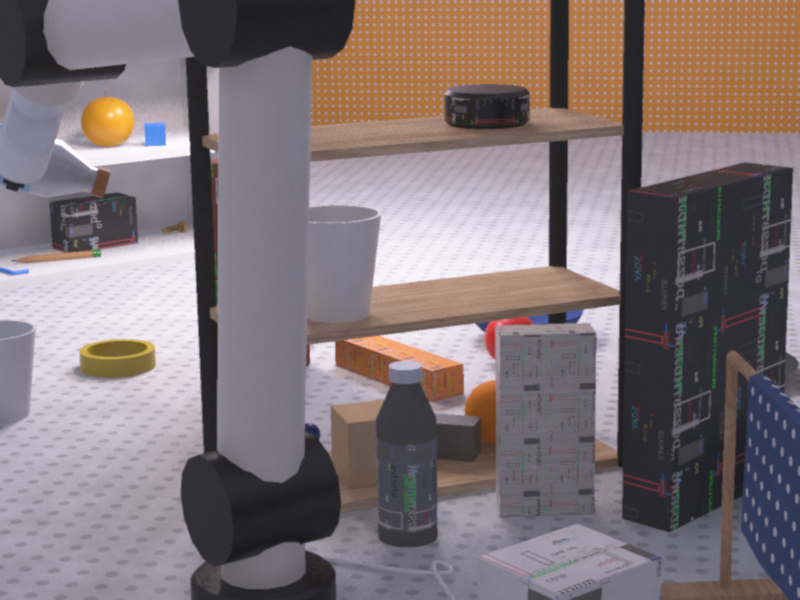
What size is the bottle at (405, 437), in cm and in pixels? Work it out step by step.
True span ~ 17.1 cm
Edges: (405, 361), (407, 547)
Apparent span = sqrt((407 - 405)**2 + (547 - 361)**2) = 186 px
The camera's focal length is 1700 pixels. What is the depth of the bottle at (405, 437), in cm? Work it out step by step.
Distance = focal length * true span / apparent span = 1700 * 17.1 / 186 = 156.3 cm
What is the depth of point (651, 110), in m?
4.00
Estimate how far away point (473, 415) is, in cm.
177.9
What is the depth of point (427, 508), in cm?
155.3
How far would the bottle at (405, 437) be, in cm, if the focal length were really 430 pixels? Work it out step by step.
Distance = focal length * true span / apparent span = 430 * 17.1 / 186 = 39.5 cm
